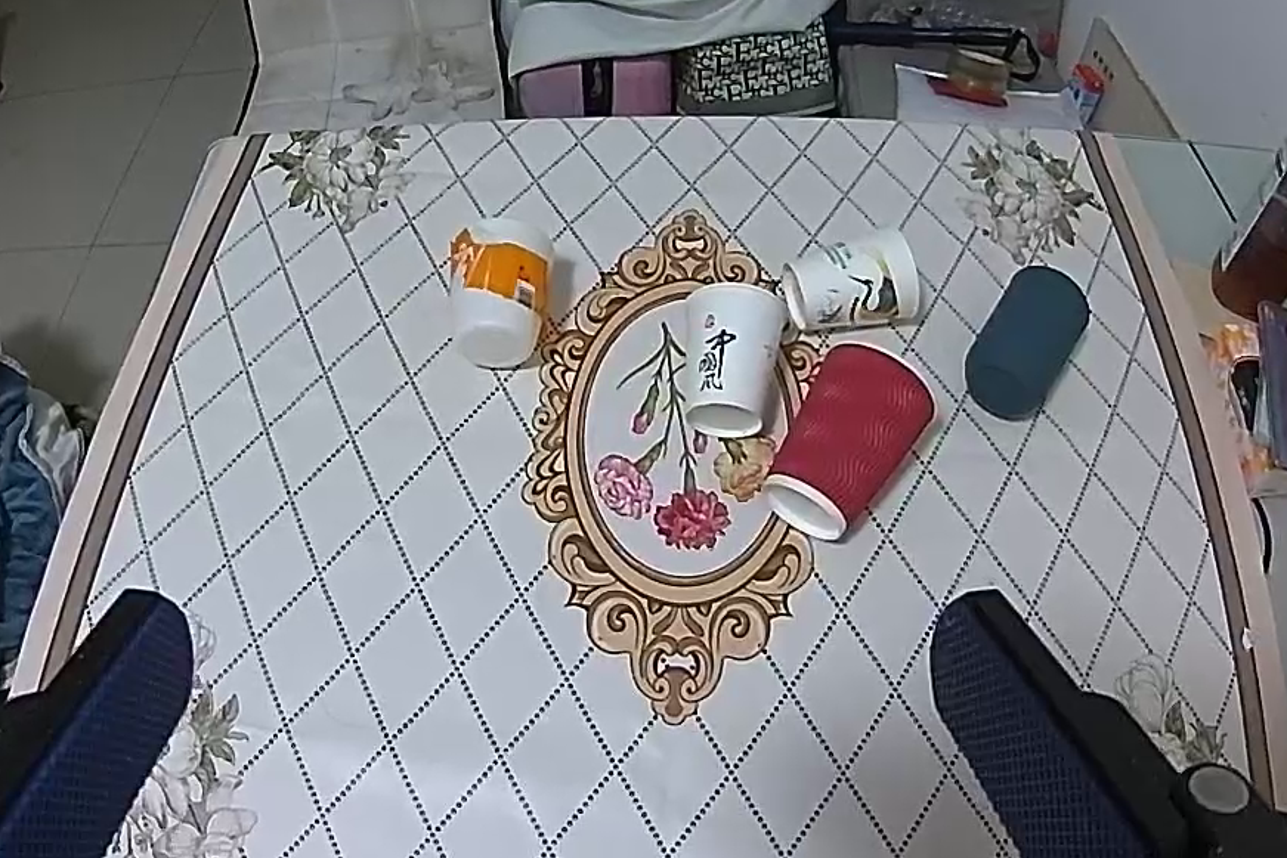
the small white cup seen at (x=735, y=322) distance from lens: 0.645 metres
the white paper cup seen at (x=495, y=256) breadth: 0.075 metres
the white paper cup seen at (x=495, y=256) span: 0.120 metres
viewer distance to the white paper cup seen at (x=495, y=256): 0.696 metres
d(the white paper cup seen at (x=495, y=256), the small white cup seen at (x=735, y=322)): 0.191 metres
